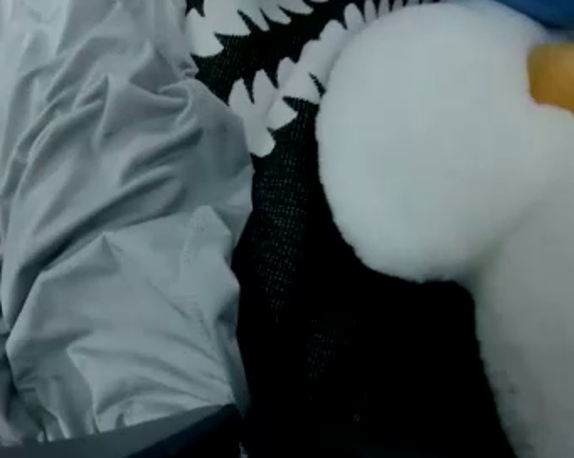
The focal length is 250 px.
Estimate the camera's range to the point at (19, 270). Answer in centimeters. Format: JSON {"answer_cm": 9.8}
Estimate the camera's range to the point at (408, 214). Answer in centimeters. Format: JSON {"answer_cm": 8.6}
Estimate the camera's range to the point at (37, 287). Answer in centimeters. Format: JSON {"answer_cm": 9.7}
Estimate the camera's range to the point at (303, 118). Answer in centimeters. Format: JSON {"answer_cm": 12.1}
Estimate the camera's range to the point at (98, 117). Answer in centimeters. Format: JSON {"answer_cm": 11.5}
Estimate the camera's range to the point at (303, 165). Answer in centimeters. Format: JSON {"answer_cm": 11.8}
